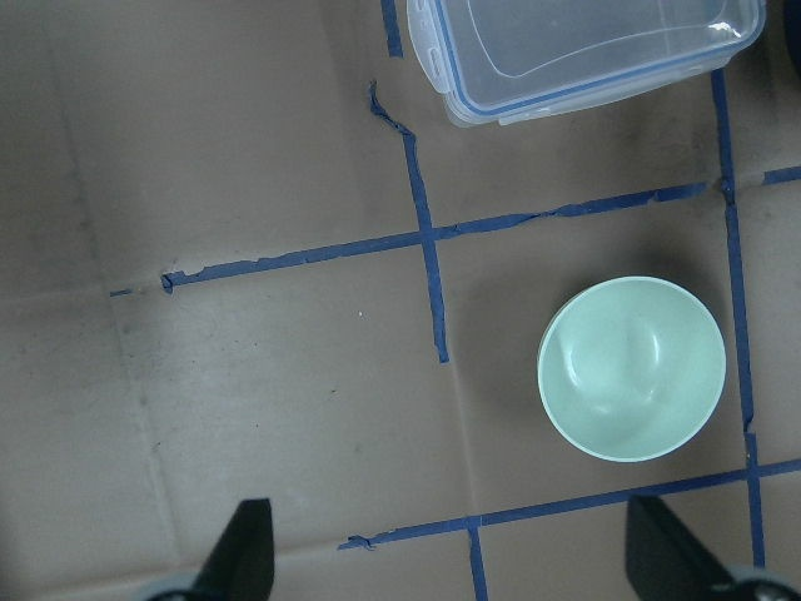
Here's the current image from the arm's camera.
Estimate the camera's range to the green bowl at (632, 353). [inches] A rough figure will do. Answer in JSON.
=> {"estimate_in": 18}
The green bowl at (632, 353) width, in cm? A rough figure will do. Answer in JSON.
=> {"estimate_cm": 13}
